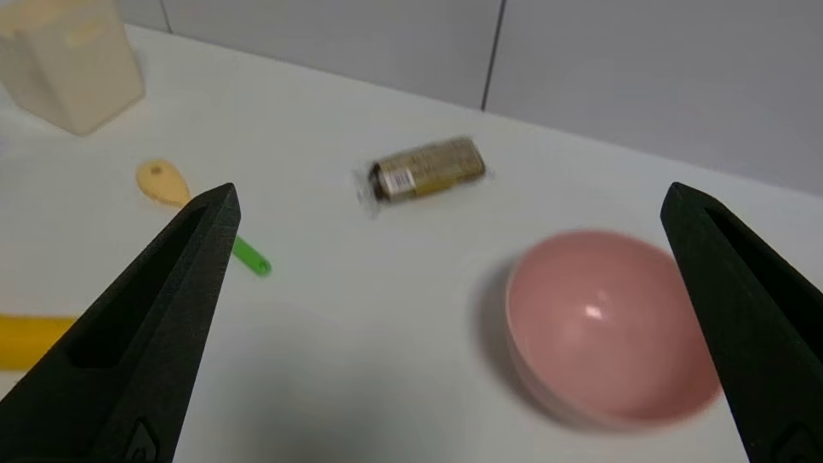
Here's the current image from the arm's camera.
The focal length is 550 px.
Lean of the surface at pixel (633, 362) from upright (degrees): 75 deg
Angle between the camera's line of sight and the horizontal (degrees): 50 deg
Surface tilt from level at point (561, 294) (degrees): 52 deg
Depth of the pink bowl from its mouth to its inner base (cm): 6 cm
